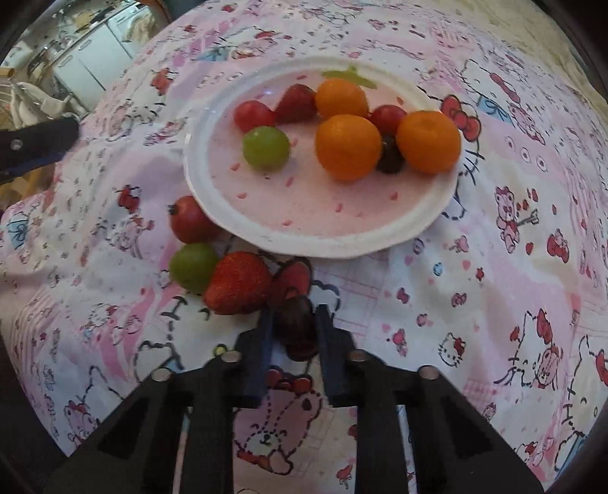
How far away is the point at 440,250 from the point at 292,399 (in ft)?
0.379

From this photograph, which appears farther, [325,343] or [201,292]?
[201,292]

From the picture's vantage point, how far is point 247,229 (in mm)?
123

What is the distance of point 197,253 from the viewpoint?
12.6 centimetres

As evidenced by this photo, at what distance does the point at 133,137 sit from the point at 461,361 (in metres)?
0.330

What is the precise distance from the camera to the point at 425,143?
0.354 feet

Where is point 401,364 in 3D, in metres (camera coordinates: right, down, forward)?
(0.058, 0.060, 0.107)

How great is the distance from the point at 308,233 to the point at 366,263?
3.7 centimetres

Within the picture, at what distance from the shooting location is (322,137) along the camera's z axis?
0.416 feet

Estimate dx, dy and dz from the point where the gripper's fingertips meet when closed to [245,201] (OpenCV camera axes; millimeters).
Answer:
(-33, -69, 17)

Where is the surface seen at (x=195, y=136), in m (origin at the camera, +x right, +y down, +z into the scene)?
(-0.075, -0.087, 0.150)

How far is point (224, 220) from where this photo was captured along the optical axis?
0.125 metres

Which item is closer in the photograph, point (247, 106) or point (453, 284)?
point (453, 284)

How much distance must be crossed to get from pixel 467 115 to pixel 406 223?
0.133 meters

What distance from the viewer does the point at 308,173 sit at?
0.157 m

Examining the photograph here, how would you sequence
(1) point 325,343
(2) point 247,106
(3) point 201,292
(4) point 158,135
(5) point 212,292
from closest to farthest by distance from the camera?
(1) point 325,343 → (5) point 212,292 → (3) point 201,292 → (2) point 247,106 → (4) point 158,135

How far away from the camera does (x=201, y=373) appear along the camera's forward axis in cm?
6.6

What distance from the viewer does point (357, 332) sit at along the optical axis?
0.390 ft

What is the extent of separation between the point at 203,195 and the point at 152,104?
18.6cm

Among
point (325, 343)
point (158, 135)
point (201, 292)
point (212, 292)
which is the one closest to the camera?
point (325, 343)

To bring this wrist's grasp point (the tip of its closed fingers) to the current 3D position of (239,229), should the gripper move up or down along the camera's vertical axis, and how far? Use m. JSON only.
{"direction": "up", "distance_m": 0.049}

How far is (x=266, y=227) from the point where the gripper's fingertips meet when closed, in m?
0.053

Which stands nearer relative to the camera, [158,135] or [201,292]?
[201,292]

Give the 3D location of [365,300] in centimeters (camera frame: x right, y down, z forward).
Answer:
(4.0, 2.7, 12.5)

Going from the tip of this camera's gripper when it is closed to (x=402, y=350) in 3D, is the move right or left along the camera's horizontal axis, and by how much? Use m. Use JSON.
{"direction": "right", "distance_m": 0.058}

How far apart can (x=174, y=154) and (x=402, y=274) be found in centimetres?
18.6

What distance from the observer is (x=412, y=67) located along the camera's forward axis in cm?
16.2
